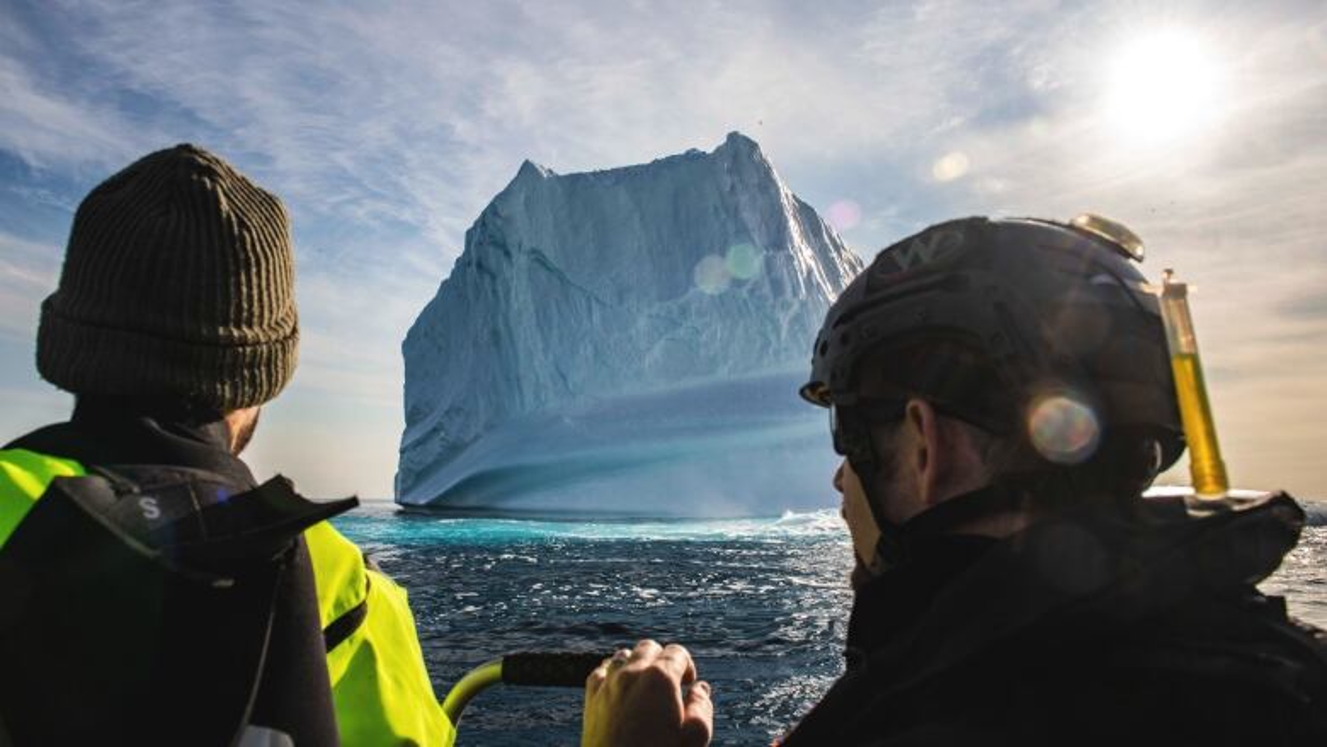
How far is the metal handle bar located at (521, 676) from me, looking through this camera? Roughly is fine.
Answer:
around 0.96 m
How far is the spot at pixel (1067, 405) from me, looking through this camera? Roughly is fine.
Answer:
around 0.88 m
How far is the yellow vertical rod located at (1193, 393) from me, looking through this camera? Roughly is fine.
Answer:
around 0.72 m
